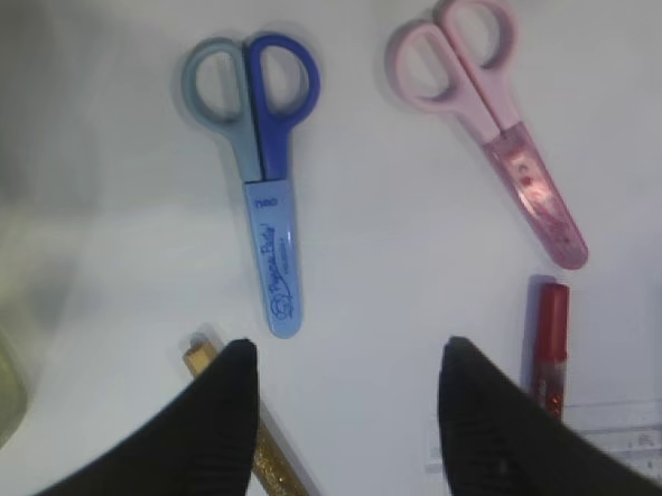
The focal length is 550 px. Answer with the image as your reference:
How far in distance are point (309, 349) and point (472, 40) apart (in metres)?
0.145

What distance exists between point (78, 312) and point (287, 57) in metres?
0.135

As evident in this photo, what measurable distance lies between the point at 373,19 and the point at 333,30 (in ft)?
0.054

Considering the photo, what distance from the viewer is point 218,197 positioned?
0.225 m

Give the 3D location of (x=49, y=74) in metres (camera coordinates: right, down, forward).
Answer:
(-0.107, -0.066, 0.211)

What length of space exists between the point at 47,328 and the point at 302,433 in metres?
0.118

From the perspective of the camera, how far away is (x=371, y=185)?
0.227 m

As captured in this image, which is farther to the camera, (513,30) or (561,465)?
(513,30)

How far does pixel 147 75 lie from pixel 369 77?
0.283 ft

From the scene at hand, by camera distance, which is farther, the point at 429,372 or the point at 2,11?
the point at 429,372

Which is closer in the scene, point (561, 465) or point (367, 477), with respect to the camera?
point (561, 465)

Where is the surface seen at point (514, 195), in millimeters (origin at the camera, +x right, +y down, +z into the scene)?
(77, -22, 231)

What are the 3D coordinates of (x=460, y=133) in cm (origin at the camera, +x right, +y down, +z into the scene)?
(5.4, -4.7, 22.5)

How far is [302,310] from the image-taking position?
238 millimetres

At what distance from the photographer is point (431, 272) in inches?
9.36

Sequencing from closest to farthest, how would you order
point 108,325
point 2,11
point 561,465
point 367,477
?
point 561,465, point 2,11, point 108,325, point 367,477

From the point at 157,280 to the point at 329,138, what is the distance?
9.3 cm

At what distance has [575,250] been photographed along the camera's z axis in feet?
0.771

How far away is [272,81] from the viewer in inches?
8.49

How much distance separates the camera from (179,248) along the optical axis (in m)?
0.229

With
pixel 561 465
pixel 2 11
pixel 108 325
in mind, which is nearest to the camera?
pixel 561 465

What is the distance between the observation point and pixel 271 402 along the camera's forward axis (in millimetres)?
247

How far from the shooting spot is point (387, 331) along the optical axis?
24.3 centimetres
